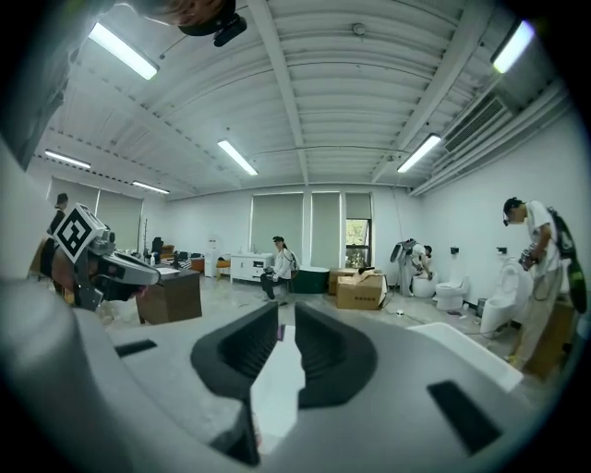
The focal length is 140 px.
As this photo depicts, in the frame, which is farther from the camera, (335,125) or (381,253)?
(381,253)

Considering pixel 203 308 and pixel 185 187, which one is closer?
pixel 203 308

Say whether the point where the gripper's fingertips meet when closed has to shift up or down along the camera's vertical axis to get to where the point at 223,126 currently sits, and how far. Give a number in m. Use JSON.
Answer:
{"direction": "up", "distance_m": 1.697}

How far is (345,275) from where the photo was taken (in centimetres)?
272.4

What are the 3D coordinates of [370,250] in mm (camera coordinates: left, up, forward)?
(-2034, -380, 3327)

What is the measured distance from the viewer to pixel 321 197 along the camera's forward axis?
358.6 cm

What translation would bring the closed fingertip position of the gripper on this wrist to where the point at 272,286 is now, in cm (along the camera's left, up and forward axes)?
(33.1, -82.2, 220.5)

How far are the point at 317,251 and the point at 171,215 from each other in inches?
212.36

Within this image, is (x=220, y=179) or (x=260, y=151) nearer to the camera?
(x=260, y=151)

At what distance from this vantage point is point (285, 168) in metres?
3.019

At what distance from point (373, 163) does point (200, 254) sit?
17.522 feet

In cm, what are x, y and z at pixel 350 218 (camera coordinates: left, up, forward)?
(-151.6, 46.3, 346.6)

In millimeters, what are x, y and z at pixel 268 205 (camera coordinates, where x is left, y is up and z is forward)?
(679, 861, 3821)

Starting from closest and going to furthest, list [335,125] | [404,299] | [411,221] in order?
[335,125] → [404,299] → [411,221]

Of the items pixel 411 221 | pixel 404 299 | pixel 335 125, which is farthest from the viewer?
pixel 411 221

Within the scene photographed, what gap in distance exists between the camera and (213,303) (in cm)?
211.9

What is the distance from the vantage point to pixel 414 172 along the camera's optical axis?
8.058 ft

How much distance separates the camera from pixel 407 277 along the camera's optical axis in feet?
7.803

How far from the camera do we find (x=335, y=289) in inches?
108.83

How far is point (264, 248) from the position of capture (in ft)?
12.351

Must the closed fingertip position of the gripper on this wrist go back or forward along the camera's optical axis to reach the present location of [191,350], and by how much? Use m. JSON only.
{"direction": "back", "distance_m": 0.050}

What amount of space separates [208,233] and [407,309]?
525.9 cm

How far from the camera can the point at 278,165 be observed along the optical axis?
289.5 cm

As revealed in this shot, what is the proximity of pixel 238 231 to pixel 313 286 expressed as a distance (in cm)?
251.6

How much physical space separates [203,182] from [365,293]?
474.9cm

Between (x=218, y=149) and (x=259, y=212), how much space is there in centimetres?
197.5

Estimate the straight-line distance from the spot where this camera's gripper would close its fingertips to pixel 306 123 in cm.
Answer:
230.5
